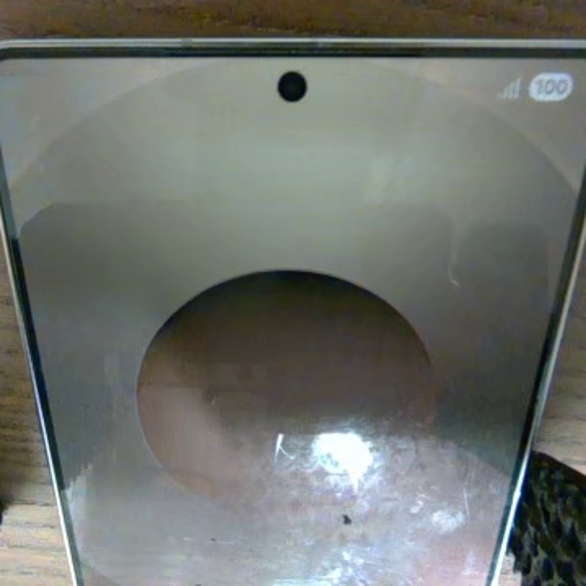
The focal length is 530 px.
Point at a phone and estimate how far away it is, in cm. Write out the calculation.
Location: (293, 205)
Opposite edges: (18, 312), (565, 312)
Size in the image = 565 - 18 = 547 px
Real size ≈ 7.9 cm
Depth = focal length * real size / size in the image = 530 * 7.9 / 547 = 7.7 cm
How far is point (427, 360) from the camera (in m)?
0.079
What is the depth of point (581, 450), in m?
0.097
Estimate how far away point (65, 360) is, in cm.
7.9
